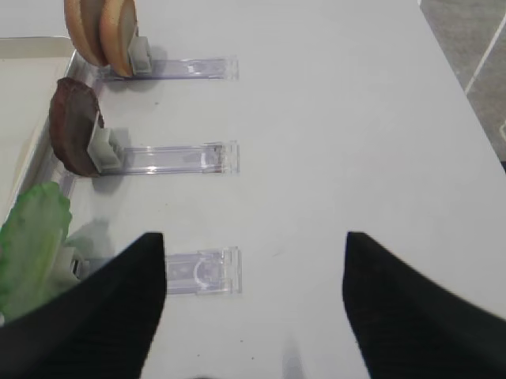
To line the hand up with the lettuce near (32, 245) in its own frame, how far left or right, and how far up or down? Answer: Left: 14.8 centimeters; down: 7.0 centimeters
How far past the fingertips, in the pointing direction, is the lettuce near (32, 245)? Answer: 12.1 centimeters
